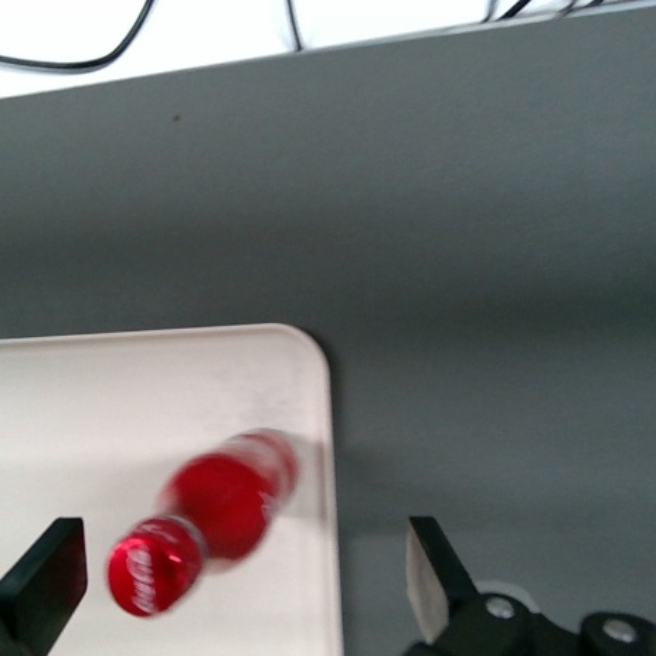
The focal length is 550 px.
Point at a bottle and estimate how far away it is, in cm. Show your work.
Pixel: (218, 503)
Endpoints: (165, 483), (241, 559)
Size in pixels = sqrt((241 - 165)^2 + (559 - 483)^2) = 107 px
Actual size: about 4.6 cm
Depth = focal length * actual size / size in pixels = 550 * 4.6 / 107 = 23.6 cm
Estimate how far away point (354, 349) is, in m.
0.341
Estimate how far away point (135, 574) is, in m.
0.181
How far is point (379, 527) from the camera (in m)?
0.333
